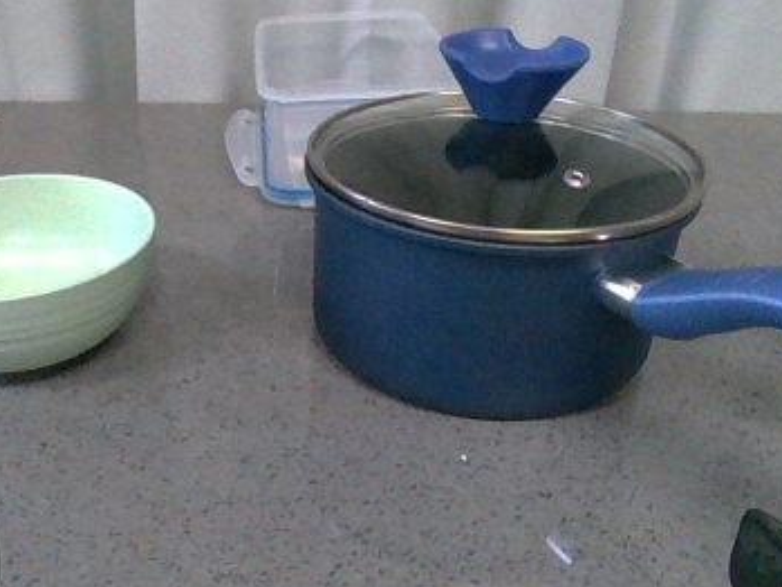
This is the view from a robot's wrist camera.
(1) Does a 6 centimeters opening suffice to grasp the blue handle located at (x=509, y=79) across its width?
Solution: Yes
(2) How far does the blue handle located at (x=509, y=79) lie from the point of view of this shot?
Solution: 13.7 inches
